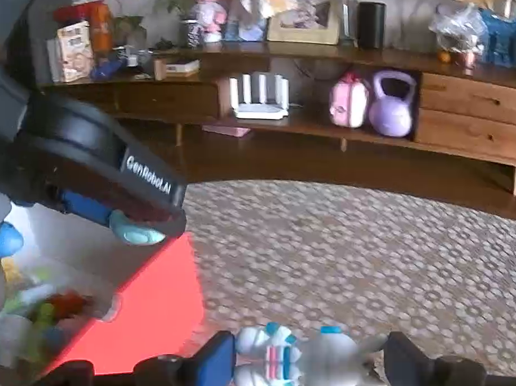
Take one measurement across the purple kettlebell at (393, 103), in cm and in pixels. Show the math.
Real size ≈ 14.6 cm
Edge pixels: (374, 102), (411, 105)
Apparent size = sqrt((411 - 374)^2 + (105 - 102)^2) = 37 px
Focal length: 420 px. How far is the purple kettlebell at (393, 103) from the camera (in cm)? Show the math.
Depth = focal length * real size / apparent size = 420 * 14.6 / 37 = 165.7 cm
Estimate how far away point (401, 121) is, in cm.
159.0
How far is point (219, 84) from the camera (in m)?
1.70
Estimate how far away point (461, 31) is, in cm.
139.7
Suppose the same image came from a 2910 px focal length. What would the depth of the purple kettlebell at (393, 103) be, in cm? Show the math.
Depth = focal length * real size / apparent size = 2910 * 14.6 / 37 = 1148.3 cm
